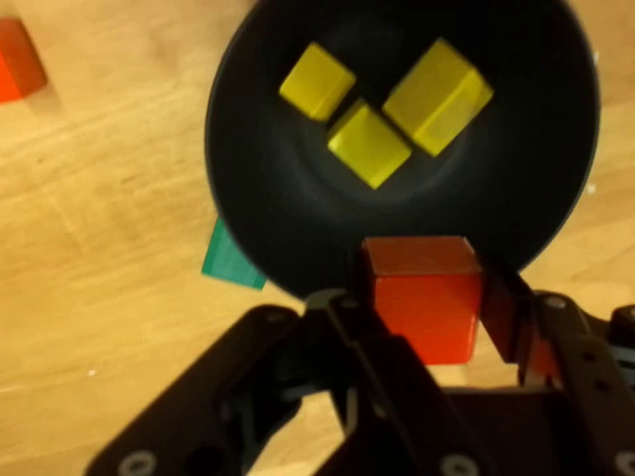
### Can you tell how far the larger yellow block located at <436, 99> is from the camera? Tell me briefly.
I'd say 22.5 cm.

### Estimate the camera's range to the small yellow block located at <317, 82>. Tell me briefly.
Around 22.9 cm.

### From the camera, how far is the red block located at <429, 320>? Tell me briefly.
Somewhere near 15.1 cm.

